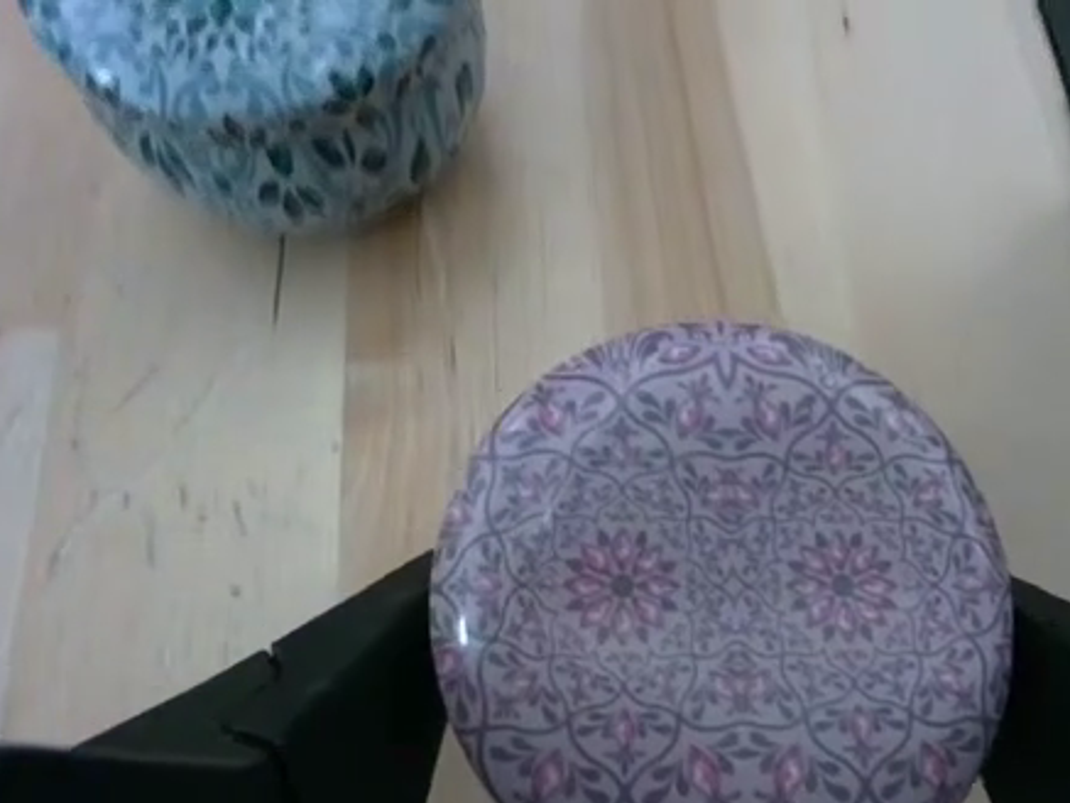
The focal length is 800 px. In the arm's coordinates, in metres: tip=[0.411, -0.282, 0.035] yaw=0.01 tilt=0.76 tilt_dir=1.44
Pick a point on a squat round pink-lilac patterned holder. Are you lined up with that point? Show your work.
Squat round pink-lilac patterned holder: at (723, 601)
Going straight down, the gripper lands at: (699, 585)
Gap right in the picture ≈ -0.003 m
Gap up in the picture ≈ -0.009 m
Picture right, in the arm's axes = (cos(yaw), sin(yaw)) = (cos(0.01), sin(0.01)) = (1.000, 0.010)
Picture up, in the arm's axes = (-sin(yaw), cos(yaw)) = (-0.010, 1.000)
Move = gap right × picture right + gap up × picture up = -0.003 × (1.000, 0.010) + (-0.009) × (-0.010, 1.000) = (-0.003, -0.009) m
Target = tip + move = (0.411, -0.282) + (-0.003, -0.009) = (0.408, -0.291) m
Distance to move = √((-0.003)² + (-0.009)²) = 0.009 m
Lined up (within 0.02 m)? 0.009 < 0.02, so yes
